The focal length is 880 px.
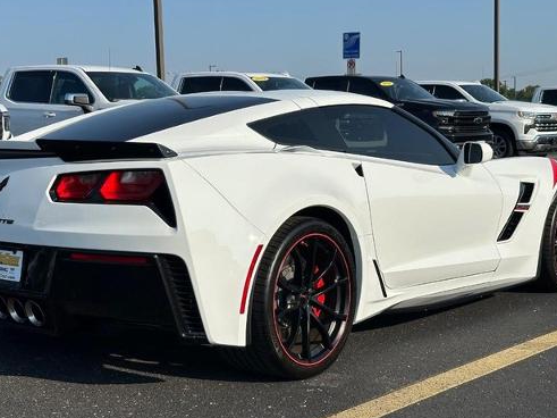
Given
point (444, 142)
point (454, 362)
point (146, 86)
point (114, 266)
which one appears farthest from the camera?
point (146, 86)

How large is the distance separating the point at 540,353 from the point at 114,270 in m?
2.25

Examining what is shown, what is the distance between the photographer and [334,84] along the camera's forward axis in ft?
58.6

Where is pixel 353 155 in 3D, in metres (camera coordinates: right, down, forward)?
(0.38, -0.27, 4.51)

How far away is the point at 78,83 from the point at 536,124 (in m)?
10.1

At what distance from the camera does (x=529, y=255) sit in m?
5.56

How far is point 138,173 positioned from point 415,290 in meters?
1.78

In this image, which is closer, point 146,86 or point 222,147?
point 222,147

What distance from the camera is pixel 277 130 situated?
4.35m

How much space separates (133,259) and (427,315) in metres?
2.35

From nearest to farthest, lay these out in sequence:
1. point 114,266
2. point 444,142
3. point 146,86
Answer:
point 114,266 → point 444,142 → point 146,86

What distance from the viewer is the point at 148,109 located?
4714mm

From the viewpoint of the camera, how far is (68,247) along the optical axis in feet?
12.0

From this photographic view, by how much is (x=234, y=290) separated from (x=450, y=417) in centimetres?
102

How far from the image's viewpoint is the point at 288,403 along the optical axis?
12.3 ft

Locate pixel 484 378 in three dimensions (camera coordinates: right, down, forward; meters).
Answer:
(0.95, 0.78, 4.10)

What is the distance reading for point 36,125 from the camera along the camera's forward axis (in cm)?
1382

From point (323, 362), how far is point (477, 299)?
6.54 feet

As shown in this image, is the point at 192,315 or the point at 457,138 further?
the point at 457,138

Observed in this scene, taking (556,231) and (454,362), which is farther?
(556,231)

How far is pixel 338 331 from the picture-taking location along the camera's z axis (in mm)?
4211

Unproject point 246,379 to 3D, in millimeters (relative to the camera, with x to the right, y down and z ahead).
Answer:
(-146, 786, 4050)

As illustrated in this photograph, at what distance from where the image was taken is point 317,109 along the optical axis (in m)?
4.64
